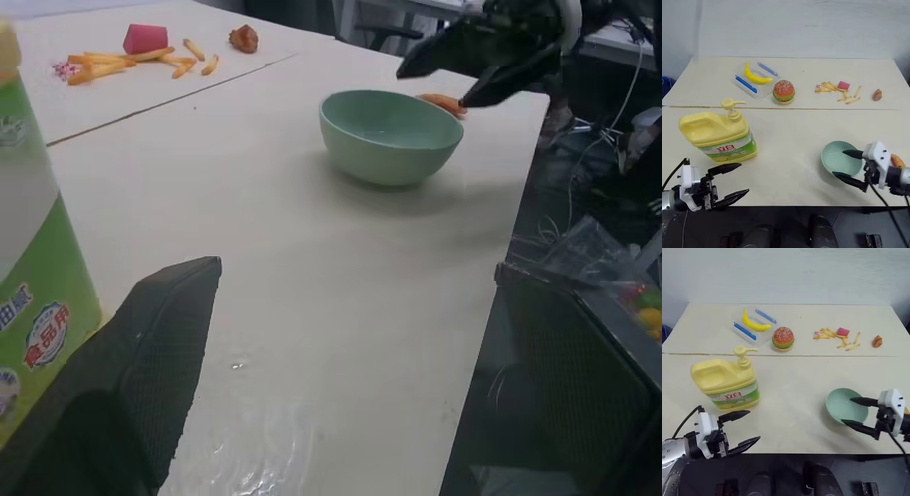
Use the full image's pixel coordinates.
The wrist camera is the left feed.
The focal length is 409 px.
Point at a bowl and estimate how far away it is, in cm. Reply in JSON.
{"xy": [390, 134], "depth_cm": 41.3}
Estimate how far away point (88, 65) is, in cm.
46.3
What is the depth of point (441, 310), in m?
0.26
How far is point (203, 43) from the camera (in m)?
0.63
